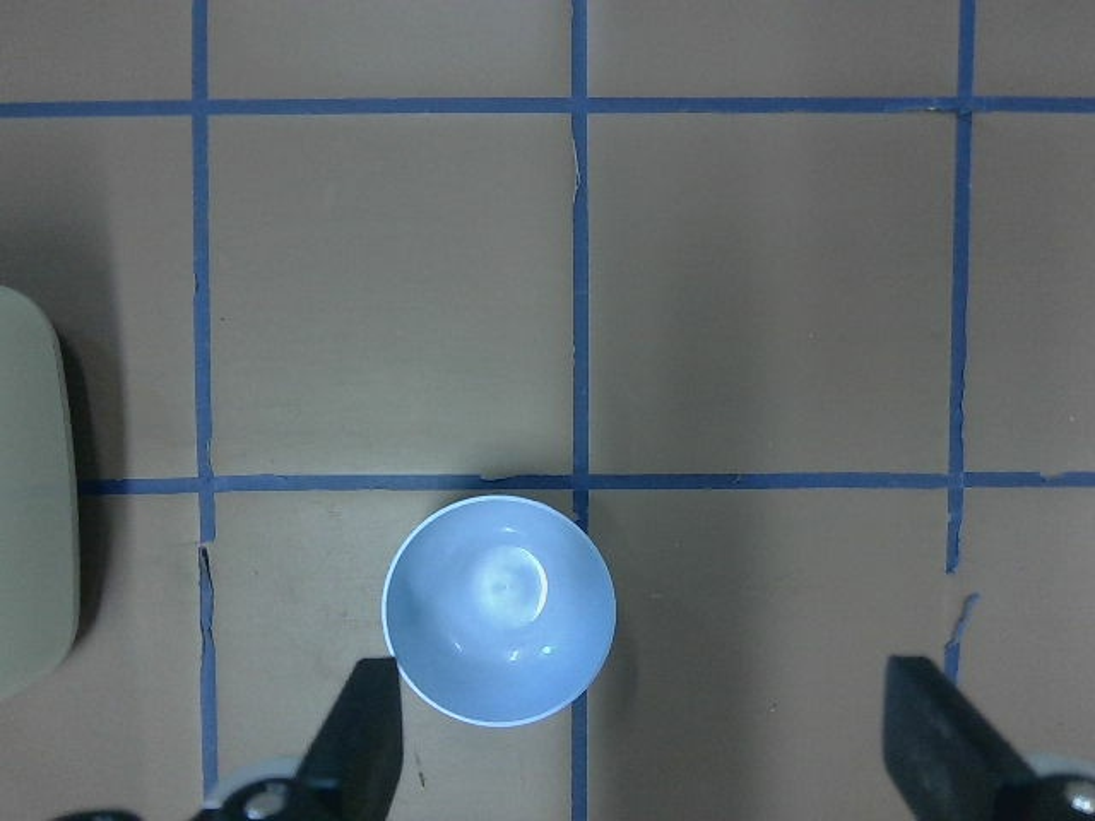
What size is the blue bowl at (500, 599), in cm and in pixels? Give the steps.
True span ≈ 13.8 cm
Edges: (382, 611), (615, 611)
Span in the image = 615 − 382 = 233 px
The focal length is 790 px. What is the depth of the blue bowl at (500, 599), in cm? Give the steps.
Distance = focal length × true span ÷ span in the image = 790 × 13.8 ÷ 233 = 46.8 cm
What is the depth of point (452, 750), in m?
0.529
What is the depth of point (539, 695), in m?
0.481
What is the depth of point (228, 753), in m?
0.528
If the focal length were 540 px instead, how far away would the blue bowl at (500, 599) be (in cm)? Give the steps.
Distance = focal length × true span ÷ span in the image = 540 × 13.8 ÷ 233 = 32.0 cm
